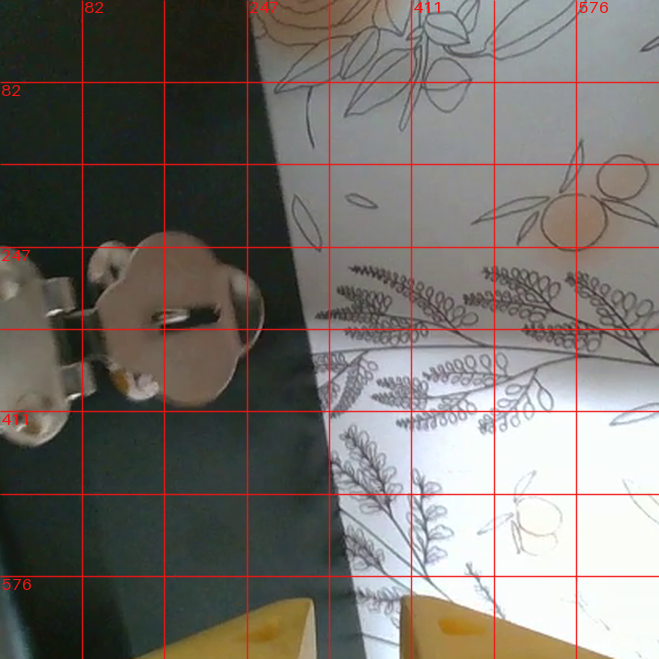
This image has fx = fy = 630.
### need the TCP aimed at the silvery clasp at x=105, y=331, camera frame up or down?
up

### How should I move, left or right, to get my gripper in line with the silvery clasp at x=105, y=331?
left

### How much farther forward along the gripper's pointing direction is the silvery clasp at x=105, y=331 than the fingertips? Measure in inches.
0.3

